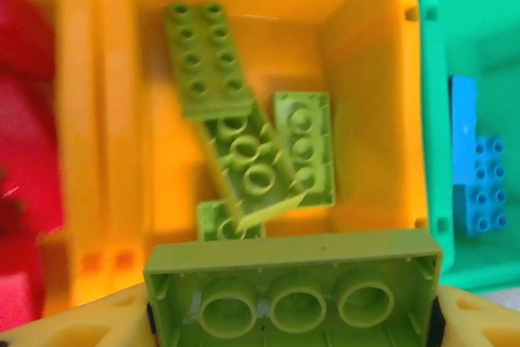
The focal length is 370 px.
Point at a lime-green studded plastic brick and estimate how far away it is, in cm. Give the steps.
Position in the image: (329, 298)
Edge pixels: (154, 312), (435, 288)
Size in the image = sqrt((435 - 154)^2 + (312 - 288)^2) = 282 px
True size: about 6.1 cm
Distance = focal length * true size / size in the image = 370 * 6.1 / 282 = 8.0 cm
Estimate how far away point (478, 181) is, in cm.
23.1
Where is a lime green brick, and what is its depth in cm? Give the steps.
Position in the image: (215, 91)
Edge pixels: (173, 67), (236, 53)
Size in the image = sqrt((236 - 173)^2 + (67 - 53)^2) = 65 px
True size: about 3.0 cm
Distance = focal length * true size / size in the image = 370 * 3.0 / 65 = 17.1 cm
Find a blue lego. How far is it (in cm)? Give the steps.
Position in the image: (462, 88)
Edge pixels: (462, 77), (462, 183)
Size in the image = 183 - 77 = 106 px
True size: about 6.2 cm
Distance = focal length * true size / size in the image = 370 * 6.2 / 106 = 21.6 cm
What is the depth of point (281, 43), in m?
0.211
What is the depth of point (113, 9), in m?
0.114
